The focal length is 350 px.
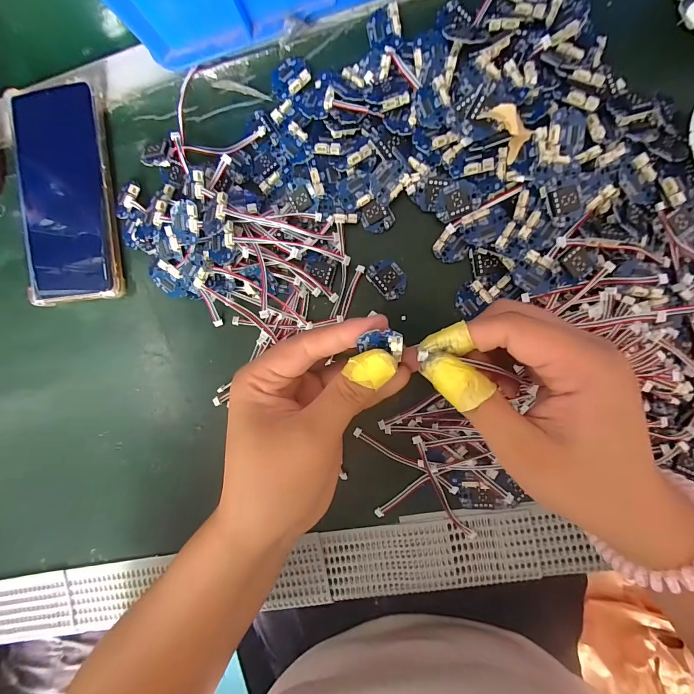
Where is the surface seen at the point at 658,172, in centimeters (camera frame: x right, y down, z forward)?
(19.2, -10.8, 21.7)

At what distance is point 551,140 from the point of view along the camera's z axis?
0.21m

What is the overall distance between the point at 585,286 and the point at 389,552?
22.6 centimetres

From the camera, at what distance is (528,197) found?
0.22 metres

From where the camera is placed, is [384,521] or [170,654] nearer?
[170,654]

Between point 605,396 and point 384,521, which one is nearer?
point 605,396

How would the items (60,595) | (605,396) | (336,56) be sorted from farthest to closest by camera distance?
(60,595) → (336,56) → (605,396)

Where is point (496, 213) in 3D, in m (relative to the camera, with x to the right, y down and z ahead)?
(0.098, -0.088, 0.232)

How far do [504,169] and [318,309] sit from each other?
0.15 meters

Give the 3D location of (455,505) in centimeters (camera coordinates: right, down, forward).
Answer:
(7.7, 11.3, 25.0)

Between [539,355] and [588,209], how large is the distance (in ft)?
0.42

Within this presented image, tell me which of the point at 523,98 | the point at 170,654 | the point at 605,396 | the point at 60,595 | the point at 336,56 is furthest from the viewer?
the point at 60,595

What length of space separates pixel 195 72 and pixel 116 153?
0.294 feet

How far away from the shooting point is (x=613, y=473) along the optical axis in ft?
0.45

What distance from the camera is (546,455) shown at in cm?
14.5

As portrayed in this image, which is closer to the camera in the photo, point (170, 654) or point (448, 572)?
point (170, 654)

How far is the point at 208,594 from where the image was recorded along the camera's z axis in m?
0.17

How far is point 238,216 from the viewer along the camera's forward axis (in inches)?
9.21

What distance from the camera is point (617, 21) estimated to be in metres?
0.23

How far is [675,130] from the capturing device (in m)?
0.22

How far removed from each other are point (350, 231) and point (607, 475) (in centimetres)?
20.6

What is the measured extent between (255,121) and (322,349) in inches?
7.77

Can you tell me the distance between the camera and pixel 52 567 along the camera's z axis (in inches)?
11.38
